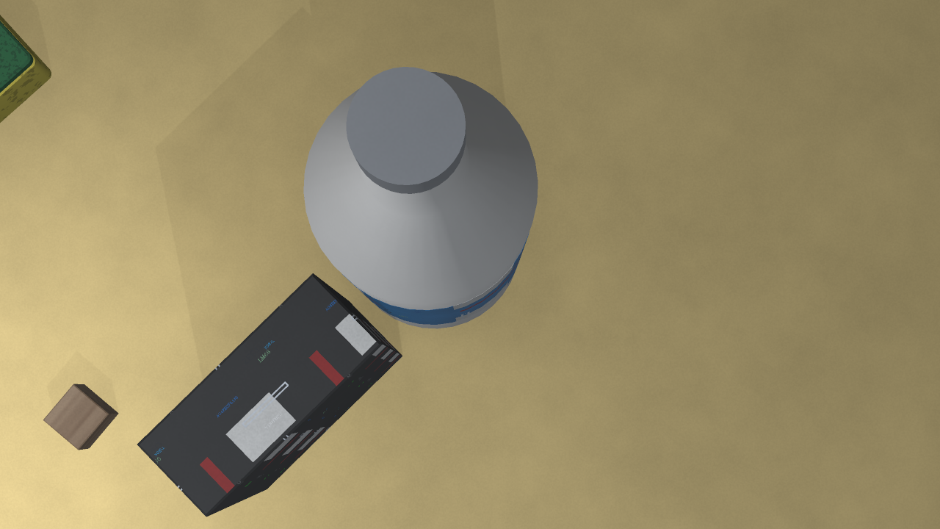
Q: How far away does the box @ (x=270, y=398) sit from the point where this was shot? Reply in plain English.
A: Somewhere near 53 cm.
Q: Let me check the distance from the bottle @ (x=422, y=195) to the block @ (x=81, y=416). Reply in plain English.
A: 30 cm
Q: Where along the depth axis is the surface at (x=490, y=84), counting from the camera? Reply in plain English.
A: Maybe 70 cm.
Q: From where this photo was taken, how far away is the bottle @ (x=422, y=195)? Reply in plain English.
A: The depth is 42 cm.
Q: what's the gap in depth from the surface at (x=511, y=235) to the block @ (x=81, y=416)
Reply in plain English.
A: Roughly 17 cm.
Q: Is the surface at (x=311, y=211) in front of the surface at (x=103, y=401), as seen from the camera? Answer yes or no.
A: Yes
